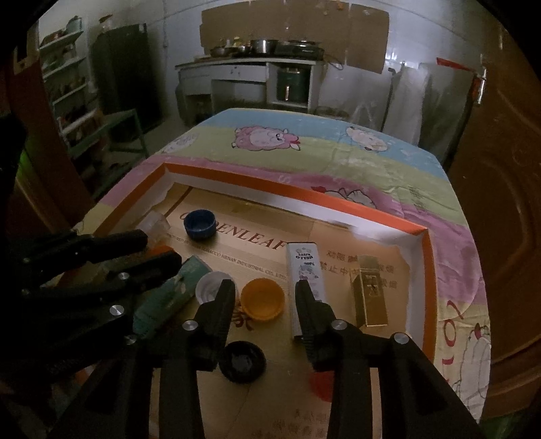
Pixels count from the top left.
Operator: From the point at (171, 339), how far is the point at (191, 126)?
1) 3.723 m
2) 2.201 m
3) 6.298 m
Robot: 2
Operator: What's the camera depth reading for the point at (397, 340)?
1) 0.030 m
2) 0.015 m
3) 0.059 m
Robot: 3
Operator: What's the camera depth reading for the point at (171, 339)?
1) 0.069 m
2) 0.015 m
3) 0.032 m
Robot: 1
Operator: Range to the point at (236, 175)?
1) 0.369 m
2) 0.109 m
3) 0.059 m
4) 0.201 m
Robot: 4
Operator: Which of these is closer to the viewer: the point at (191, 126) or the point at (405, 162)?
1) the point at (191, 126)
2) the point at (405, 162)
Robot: 2
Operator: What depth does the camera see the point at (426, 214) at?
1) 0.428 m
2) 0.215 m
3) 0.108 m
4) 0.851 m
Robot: 2
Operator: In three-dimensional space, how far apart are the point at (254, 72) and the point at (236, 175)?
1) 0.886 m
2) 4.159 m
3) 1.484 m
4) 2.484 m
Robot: 3
